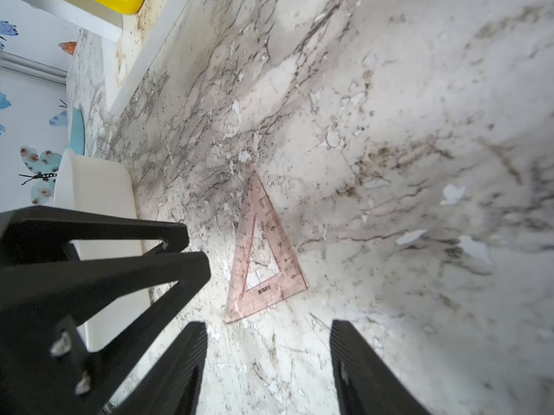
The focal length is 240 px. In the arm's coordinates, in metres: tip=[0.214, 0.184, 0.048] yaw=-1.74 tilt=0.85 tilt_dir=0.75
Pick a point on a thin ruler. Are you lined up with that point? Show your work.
Thin ruler: at (249, 301)
Where the gripper would land, going straight down: (320, 303)
Offset right in the image ≈ -0.055 m
Offset up in the image ≈ -0.013 m
Image right, in the arm's axes = (cos(yaw), sin(yaw)) = (cos(-1.74), sin(-1.74)) = (-0.168, -0.986)
Image up, in the arm's axes = (-sin(yaw), cos(yaw)) = (0.986, -0.168)
Move = offset right × image right + offset up × image up = -0.055 × (-0.168, -0.986) + (-0.013) × (0.986, -0.168) = (-0.004, 0.056) m
New position = tip + move = (0.214, 0.184) + (-0.004, 0.056) = (0.210, 0.240) m
Distance to move = √((-0.004)² + 0.056²) = 0.056 m
Lined up (within 0.02 m)? 0.056 ≥ 0.02, so no
